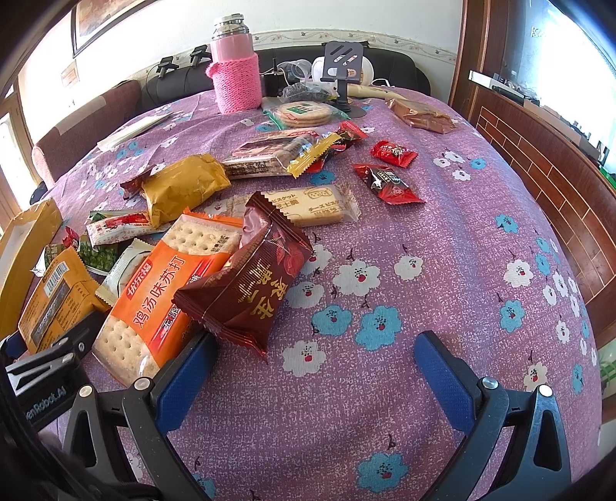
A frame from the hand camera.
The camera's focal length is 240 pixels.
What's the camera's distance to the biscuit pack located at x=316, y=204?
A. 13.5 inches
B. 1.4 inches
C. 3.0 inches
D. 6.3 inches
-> D
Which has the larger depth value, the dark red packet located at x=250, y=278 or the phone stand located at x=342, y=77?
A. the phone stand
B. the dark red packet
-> A
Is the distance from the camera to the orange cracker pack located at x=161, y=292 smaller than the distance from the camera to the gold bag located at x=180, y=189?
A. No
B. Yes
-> B
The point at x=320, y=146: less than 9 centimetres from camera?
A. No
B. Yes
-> A
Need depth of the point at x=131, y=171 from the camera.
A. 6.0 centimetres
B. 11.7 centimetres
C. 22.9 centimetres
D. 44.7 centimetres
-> C
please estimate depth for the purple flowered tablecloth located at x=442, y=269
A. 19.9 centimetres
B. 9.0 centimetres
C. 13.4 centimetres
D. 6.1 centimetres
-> C
